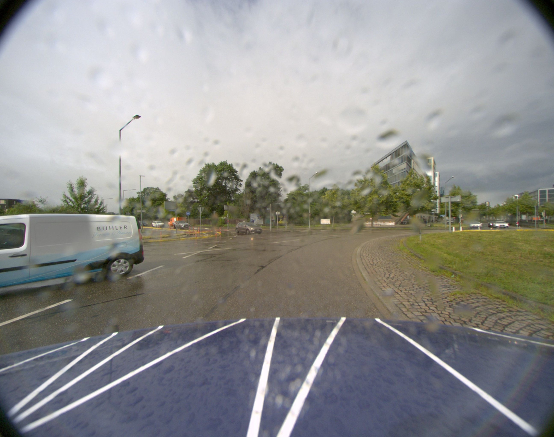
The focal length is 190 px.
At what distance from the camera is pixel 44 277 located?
4.45 meters

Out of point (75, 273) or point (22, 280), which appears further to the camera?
point (75, 273)

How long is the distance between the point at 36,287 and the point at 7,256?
86 cm

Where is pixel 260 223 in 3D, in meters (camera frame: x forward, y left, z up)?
(47.41, 4.30, -0.69)

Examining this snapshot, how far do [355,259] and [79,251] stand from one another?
8644mm

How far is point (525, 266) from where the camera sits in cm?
551

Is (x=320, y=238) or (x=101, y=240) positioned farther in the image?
(x=320, y=238)

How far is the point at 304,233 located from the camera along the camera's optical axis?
918 inches

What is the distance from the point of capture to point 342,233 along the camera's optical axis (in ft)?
74.9

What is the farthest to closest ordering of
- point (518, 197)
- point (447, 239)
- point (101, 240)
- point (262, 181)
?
point (518, 197) > point (262, 181) > point (447, 239) > point (101, 240)

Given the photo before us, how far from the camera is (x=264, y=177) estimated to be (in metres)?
45.5

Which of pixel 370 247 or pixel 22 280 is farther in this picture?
pixel 370 247

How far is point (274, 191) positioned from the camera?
1948 inches

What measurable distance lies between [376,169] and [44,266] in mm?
44539

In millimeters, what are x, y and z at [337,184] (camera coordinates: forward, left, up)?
(38532, -11741, 7247)

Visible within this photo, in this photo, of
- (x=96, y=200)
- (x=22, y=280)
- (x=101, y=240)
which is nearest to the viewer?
(x=22, y=280)

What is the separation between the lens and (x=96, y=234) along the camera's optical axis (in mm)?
5200

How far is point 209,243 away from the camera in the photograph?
14088 millimetres

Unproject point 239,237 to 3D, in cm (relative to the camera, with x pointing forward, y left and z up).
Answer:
(1979, 398, -170)

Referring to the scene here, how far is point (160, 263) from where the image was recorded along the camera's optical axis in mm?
7882

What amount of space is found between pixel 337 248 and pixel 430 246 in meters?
4.19

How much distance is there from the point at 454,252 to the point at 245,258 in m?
8.64

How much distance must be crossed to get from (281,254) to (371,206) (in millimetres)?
34030
